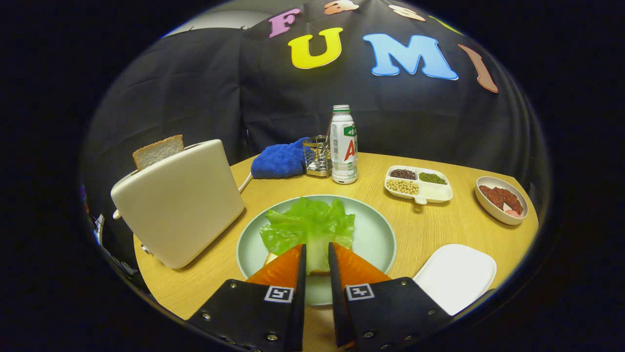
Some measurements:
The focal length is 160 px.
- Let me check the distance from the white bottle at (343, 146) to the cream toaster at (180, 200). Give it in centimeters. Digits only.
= 33.1
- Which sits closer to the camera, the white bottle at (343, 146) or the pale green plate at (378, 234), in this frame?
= pale green plate
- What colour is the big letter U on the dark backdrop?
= The letter U is yellow.
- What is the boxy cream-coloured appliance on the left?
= A toaster
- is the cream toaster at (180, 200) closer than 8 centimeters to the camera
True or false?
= False
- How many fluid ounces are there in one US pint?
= There are 16 US fluid ounces in one US pint.
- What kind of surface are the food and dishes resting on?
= They are resting on a light wooden table.
